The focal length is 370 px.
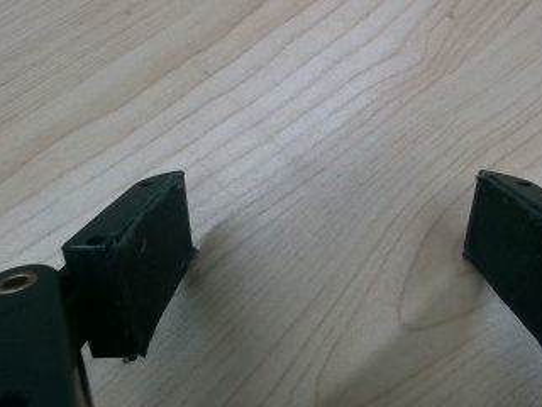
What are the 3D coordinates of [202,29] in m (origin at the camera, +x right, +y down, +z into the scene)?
(-0.025, -0.065, 0.140)

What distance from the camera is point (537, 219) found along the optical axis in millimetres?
65

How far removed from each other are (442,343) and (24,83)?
0.162 m

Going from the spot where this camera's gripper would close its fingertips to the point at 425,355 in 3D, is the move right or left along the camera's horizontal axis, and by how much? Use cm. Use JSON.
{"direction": "right", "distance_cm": 2.0}

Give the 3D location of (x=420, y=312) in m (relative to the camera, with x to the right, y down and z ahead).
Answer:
(0.040, 0.029, 0.095)

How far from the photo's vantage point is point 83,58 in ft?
0.464

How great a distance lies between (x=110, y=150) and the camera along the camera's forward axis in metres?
0.125

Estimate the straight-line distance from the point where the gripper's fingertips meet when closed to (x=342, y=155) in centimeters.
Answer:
1.8

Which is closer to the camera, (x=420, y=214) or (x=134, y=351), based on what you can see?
(x=134, y=351)

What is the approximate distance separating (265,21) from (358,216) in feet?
0.274

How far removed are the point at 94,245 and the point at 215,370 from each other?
0.166ft

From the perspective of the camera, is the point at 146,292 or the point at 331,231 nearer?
the point at 146,292

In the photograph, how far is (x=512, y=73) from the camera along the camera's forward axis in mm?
118

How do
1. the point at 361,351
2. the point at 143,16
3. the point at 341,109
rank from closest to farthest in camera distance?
the point at 361,351 → the point at 341,109 → the point at 143,16

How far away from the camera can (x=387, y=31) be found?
0.427ft

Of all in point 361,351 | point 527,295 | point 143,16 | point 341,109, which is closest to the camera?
point 527,295

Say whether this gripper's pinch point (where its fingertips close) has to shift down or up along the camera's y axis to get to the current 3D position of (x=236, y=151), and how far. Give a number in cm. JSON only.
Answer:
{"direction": "up", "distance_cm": 1.9}

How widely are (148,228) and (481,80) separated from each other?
4.51 inches

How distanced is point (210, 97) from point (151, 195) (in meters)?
0.059

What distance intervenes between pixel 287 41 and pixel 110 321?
0.109 metres

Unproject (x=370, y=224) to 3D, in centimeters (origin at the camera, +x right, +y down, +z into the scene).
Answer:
(2.9, 0.6, 10.5)

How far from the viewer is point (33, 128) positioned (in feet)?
0.433

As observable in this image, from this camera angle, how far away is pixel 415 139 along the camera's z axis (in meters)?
0.113

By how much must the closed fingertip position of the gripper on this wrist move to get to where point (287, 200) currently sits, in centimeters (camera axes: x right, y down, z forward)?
(-1.5, -0.3, 0.0)

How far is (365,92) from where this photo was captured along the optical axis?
0.121 meters

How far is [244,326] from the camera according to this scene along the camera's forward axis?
9.9 centimetres

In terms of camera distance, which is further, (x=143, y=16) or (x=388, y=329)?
(x=143, y=16)
